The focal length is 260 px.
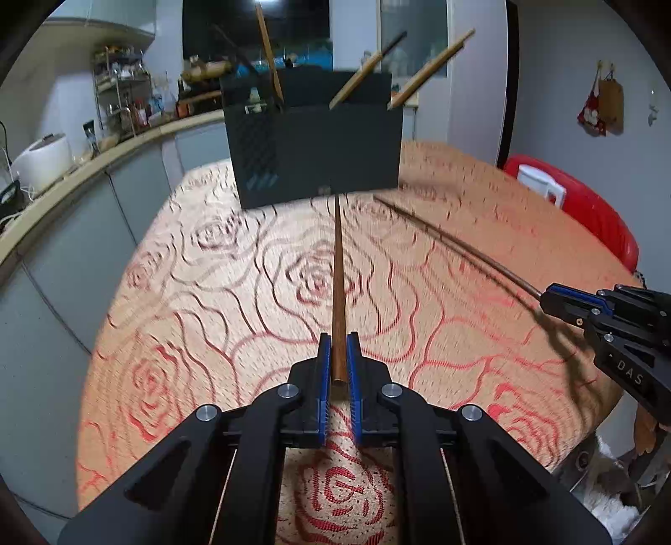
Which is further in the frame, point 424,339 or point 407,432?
point 424,339

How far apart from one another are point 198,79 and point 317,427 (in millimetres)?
1411

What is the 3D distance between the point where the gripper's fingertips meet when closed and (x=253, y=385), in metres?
0.052

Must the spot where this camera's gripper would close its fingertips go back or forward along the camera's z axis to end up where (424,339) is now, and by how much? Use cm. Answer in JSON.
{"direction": "forward", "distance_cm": 2.2}

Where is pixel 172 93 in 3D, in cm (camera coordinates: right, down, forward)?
(-97.8, -111.3, 102.6)

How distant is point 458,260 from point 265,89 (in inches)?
9.87

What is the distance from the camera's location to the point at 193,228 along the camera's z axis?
270 mm

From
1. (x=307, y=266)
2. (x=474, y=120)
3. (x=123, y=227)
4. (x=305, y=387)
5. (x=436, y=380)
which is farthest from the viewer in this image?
(x=474, y=120)

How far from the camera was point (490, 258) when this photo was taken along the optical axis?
7.69 inches

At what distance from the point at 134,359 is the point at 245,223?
0.182m

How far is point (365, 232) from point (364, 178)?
0.333 feet

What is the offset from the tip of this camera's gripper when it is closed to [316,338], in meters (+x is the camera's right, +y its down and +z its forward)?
(-0.011, 0.003, 0.026)

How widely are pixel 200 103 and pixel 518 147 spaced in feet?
7.971

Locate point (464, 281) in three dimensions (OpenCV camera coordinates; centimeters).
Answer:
(10.5, 0.3, 19.1)

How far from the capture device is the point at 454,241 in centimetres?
22.6

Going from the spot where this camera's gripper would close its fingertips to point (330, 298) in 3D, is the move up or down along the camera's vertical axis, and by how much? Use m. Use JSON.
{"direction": "up", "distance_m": 0.020}

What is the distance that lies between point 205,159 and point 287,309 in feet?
3.607

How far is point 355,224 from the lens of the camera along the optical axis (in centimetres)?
25.8

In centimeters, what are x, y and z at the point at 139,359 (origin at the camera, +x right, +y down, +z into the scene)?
(-13.8, 5.8, 13.8)

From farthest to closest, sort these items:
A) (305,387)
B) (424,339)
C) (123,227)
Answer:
(123,227)
(424,339)
(305,387)

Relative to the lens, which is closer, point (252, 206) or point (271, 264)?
point (271, 264)

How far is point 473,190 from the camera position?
13.38 inches

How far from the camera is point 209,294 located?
187mm

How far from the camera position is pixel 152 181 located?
80.7cm

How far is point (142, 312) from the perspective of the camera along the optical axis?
0.171 meters

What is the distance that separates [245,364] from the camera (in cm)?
14.2

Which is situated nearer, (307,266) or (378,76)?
(307,266)
